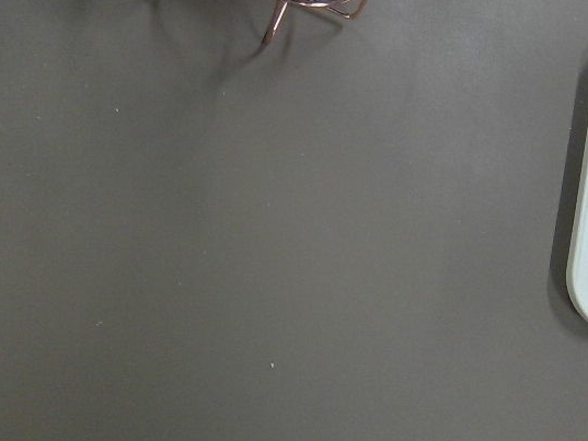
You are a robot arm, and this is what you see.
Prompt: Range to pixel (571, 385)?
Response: Roughly 342 millimetres.

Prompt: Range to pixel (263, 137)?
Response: Roughly 320 millimetres.

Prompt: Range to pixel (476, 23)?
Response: Roughly 364 millimetres.

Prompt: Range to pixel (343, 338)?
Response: Roughly 315 millimetres.

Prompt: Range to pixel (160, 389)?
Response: Roughly 290 millimetres.

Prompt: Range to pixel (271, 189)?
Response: Roughly 317 millimetres.

